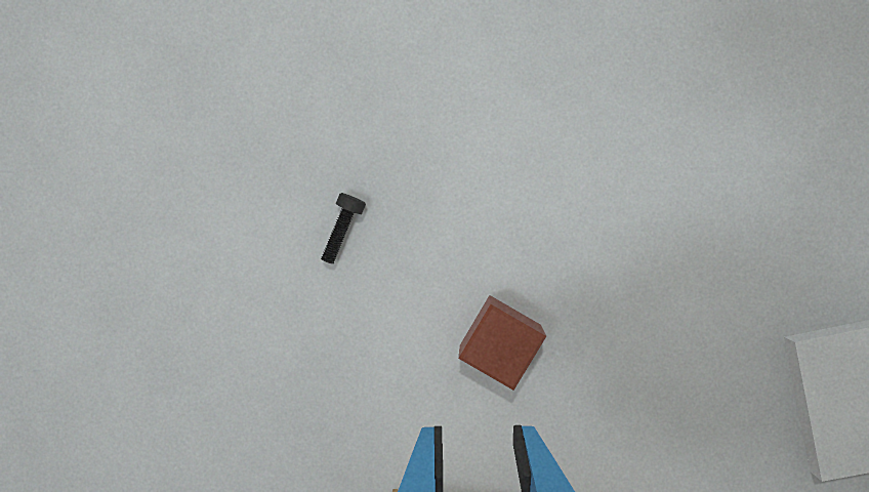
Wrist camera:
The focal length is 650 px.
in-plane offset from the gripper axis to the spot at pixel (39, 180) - Left: 176 mm; up: 10 mm
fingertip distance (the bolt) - 137 mm
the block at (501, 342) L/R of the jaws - Right
